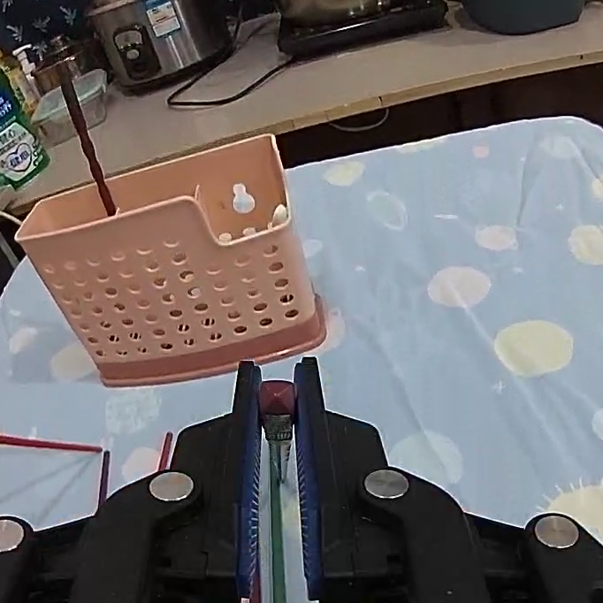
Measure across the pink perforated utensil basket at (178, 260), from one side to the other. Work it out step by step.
Physical size ≈ 16.0 cm
Edges: (140, 169), (197, 378)
Size in pixels = √((197 − 140)² + (378 − 169)²) = 217 px
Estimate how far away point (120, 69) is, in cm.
96.6
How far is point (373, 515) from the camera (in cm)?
7.1
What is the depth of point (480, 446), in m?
0.289
